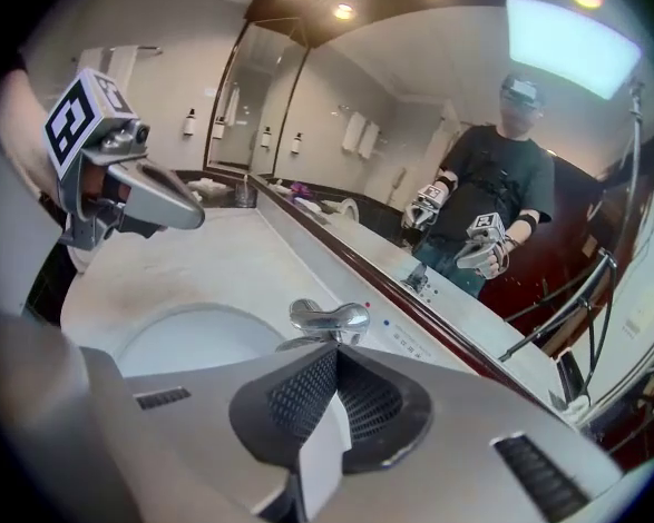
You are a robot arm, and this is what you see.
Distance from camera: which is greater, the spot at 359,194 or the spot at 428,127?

The spot at 359,194.

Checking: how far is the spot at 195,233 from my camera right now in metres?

0.49 m.

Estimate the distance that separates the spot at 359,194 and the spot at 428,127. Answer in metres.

1.03 m.

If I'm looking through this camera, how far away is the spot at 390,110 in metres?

1.36 m.

